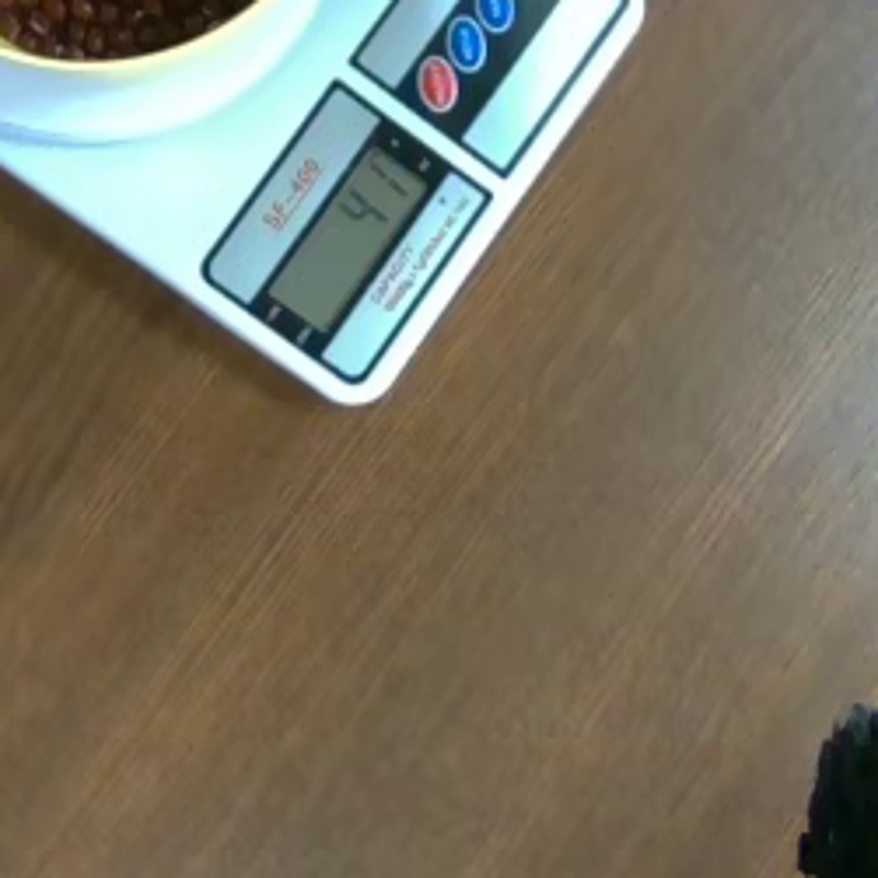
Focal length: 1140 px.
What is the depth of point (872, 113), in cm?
34.4
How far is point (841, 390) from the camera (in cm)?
33.5
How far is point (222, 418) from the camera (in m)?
0.333
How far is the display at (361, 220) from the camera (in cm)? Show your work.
True size ≈ 5.1 cm
Endpoints: (295, 314), (400, 166)
Size in pixels = √((400 - 295)² + (314 - 166)²) = 181 px
Depth = focal length × true size / size in pixels = 1140 × 5.1 / 181 = 32.1 cm
